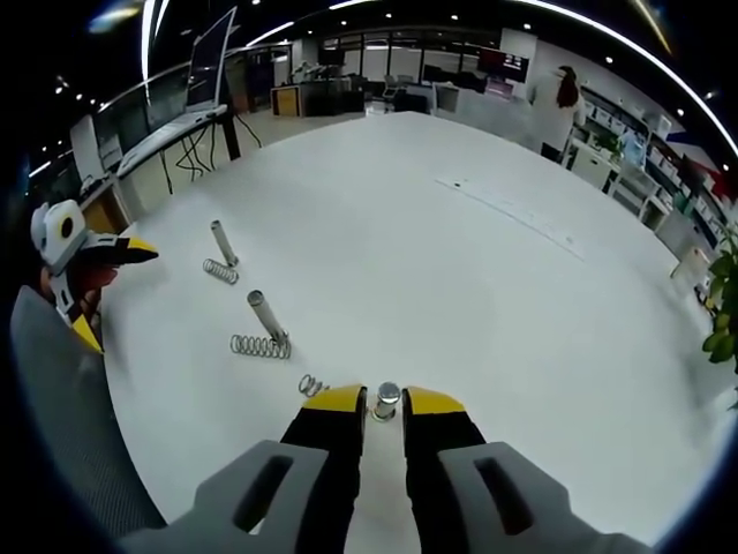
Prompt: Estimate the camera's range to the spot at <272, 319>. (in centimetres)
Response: 16.6 centimetres

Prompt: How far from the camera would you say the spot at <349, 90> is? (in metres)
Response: 3.918 metres

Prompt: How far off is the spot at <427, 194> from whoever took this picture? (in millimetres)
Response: 356 millimetres

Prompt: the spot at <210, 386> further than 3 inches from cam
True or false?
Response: true

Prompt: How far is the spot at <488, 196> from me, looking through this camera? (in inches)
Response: 14.6 inches

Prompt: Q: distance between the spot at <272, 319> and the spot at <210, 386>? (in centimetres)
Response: 8.7 centimetres

